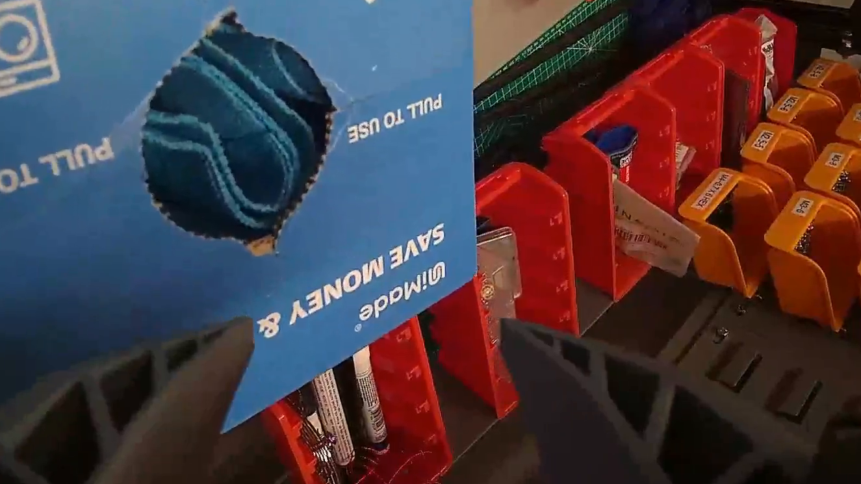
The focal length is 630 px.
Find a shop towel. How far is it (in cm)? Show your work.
Pixel: (238, 130)
Edges: (177, 225), (290, 45)
Span in pixels = sqrt((290 - 177)^2 + (225 - 45)^2) = 213 px
Physical span ≈ 5.4 cm
Depth = focal length * physical span / span in pixels = 630 * 5.4 / 213 = 16.0 cm
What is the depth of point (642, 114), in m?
0.538
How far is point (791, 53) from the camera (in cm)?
69.3
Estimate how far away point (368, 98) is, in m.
0.182
